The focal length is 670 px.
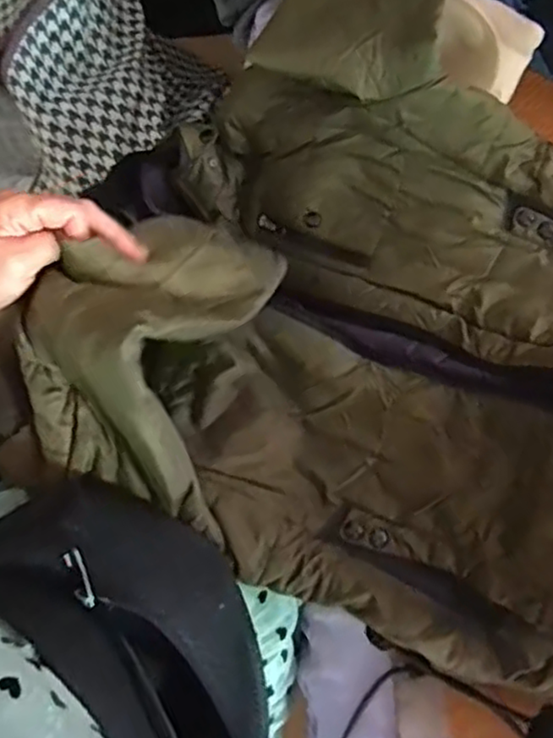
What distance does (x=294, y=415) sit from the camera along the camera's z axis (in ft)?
1.957

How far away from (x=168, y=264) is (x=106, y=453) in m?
0.145

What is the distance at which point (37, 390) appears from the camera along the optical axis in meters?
0.514

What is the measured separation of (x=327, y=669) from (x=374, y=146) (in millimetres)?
457

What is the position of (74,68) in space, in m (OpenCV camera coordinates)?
(-0.254, -0.387, 0.852)

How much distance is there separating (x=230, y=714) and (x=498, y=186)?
46.2 centimetres

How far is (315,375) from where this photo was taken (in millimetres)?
582

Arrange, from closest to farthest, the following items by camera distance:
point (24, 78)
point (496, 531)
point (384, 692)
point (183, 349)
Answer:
point (496, 531) → point (384, 692) → point (183, 349) → point (24, 78)

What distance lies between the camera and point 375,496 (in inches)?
22.19

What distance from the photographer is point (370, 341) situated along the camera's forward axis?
589 millimetres

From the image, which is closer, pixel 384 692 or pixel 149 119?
pixel 384 692

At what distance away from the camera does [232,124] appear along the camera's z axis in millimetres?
678

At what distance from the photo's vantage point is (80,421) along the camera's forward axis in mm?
514

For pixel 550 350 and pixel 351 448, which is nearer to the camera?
pixel 550 350

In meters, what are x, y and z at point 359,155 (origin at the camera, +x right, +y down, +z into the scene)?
(0.079, -0.203, 0.607)

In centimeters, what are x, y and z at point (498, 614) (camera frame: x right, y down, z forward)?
(17.1, 18.3, 51.6)

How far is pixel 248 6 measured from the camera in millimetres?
762

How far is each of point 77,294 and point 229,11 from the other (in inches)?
20.96

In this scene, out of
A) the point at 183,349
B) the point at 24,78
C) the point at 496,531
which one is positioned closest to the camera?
the point at 496,531

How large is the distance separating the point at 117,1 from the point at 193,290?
0.592 m

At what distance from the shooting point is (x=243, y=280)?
1.714 feet

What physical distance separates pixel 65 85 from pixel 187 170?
28.7 cm

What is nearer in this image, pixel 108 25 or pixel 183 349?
pixel 183 349
